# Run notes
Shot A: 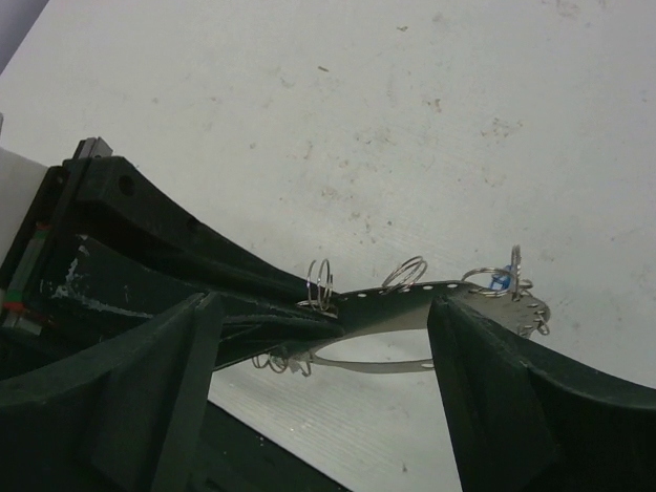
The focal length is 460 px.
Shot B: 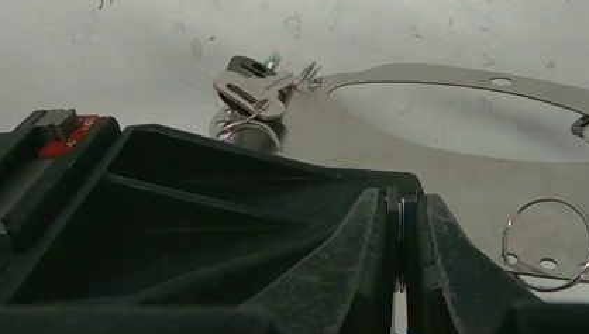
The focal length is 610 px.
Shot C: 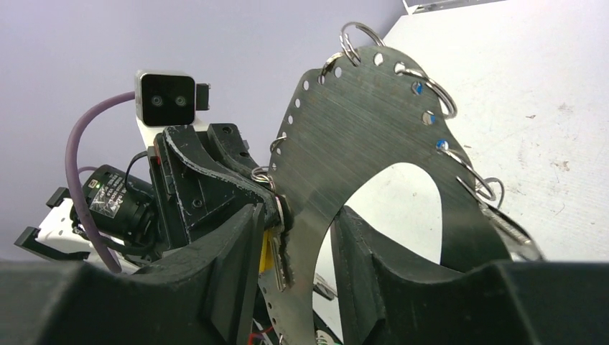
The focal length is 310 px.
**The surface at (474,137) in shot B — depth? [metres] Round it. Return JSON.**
{"estimate_m": 0.36}

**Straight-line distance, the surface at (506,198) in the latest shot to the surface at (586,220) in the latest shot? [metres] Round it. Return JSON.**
{"estimate_m": 0.08}

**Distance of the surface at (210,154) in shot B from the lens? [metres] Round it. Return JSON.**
{"estimate_m": 0.17}

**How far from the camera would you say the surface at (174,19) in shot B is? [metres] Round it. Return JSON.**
{"estimate_m": 0.38}

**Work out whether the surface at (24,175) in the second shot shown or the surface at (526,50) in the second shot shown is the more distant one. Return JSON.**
{"estimate": "surface at (526,50) in the second shot shown"}

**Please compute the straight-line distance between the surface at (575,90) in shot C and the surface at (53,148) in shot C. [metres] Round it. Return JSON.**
{"estimate_m": 0.84}

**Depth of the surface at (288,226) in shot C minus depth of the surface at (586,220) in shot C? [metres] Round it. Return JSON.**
{"estimate_m": -0.17}

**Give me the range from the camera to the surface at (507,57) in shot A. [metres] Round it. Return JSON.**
{"estimate_m": 0.44}

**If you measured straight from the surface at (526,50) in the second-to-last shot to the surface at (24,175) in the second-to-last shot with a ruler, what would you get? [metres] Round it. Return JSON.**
{"estimate_m": 0.28}

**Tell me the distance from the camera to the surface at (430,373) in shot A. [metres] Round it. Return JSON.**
{"estimate_m": 0.39}

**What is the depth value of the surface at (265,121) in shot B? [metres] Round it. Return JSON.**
{"estimate_m": 0.22}

